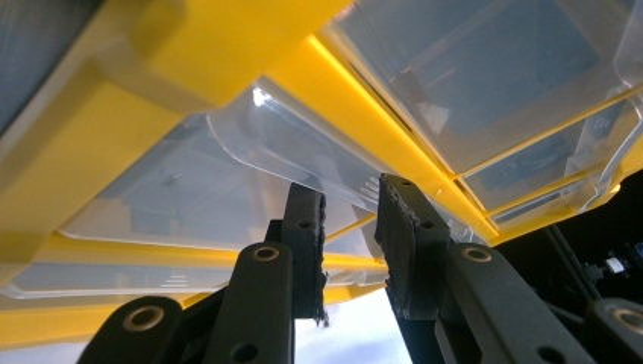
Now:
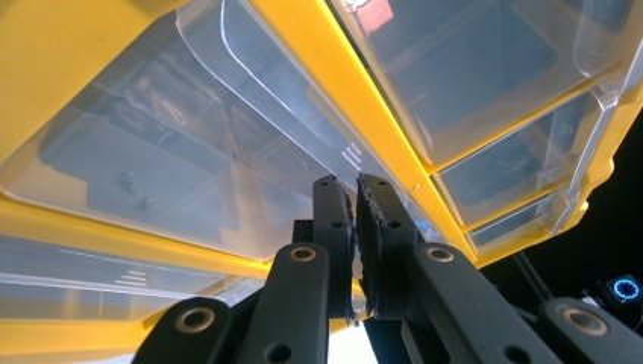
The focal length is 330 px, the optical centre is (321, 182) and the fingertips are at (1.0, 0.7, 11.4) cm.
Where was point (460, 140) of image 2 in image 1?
[483, 150]
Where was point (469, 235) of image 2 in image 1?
[491, 219]
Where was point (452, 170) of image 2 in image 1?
[475, 173]
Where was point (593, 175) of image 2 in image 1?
[627, 166]
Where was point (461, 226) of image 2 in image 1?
[483, 212]
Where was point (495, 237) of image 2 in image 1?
[517, 215]
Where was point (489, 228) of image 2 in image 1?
[513, 211]
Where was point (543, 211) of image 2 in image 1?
[571, 191]
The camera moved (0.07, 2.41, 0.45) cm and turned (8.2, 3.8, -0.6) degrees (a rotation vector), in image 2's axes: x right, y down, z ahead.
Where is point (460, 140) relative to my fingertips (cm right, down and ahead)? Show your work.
In image 1: (483, 150)
Lens distortion: small
With the camera's turn undone = (483, 150) rotated by (-8.2, -3.8, 0.6) degrees = (456, 199)
Shift in y = 199 - 140 = 59 px
Pixels from centre = 199 - 182 = 17 px
Depth = (focal length * move down - pixels from centre * move ahead) / shift = (330 * 2.41 - 17 * 0.45) / 59 = (795.3 - 7.65) / 59 = 787.65 / 59 = 13.3 cm
Right of the camera = (x - centre x) * depth / focal length = (460 - 321) * 13.3 / 330 = 5.6 cm
Down from the camera = (y - centre y) * depth / focal length = (140 - 182) * 13.3 / 330 = -1.7 cm
Offset = (right, down, depth) - fingertips = (5.6, -1.7, 13.3) - (1.0, 0.7, 11.4) = (4.6, -2.4, 1.9) cm
Would closing now pinch that exact spot? no
